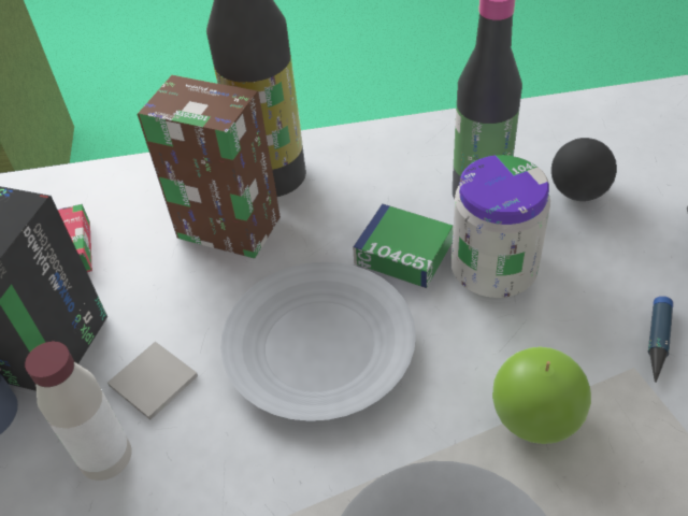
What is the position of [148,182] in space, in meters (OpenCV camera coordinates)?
(-0.219, -0.085, 0.877)

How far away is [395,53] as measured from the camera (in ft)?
7.318

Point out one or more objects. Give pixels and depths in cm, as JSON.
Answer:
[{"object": "marker", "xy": [660, 333], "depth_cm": 67.6}, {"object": "ball", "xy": [584, 169], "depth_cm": 76.7}, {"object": "box", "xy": [212, 163], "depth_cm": 70.5}, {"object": "bottle", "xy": [79, 412], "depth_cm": 56.5}]

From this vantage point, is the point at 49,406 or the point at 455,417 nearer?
the point at 49,406

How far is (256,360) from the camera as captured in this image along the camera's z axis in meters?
0.695

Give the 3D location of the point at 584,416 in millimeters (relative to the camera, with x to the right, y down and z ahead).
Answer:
(184, 121, 599)

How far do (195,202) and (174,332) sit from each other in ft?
0.416

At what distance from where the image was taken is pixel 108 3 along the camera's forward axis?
251.9 cm

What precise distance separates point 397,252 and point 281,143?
0.550ft

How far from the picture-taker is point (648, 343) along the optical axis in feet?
2.236

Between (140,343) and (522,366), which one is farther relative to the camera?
(140,343)

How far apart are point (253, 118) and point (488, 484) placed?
0.373m

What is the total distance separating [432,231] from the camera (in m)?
0.762

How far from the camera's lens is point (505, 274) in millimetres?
703

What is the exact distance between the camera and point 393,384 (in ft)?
2.152

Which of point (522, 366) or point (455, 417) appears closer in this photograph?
point (522, 366)

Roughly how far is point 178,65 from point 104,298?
5.337ft

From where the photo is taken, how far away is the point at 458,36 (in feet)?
7.443
